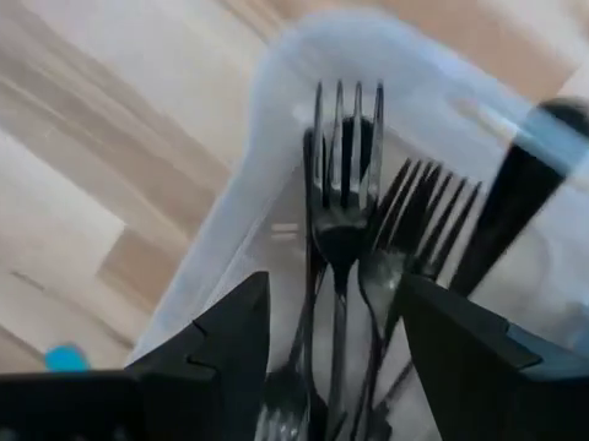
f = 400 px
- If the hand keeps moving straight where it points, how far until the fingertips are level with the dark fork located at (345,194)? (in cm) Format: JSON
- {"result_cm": 5.5}
